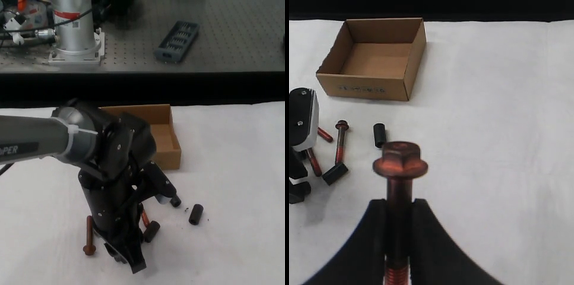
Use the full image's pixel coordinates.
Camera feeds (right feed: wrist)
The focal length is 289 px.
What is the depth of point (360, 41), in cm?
58.2
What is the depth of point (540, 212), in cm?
33.3
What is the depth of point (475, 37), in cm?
52.6
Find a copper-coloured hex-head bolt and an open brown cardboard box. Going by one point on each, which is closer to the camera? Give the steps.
Copper-coloured hex-head bolt: pixel (400, 169), depth ≈ 9.4 cm
Open brown cardboard box: pixel (362, 89), depth ≈ 46.5 cm
Comparison: 9.4 < 46.5
Closer to the camera: copper-coloured hex-head bolt
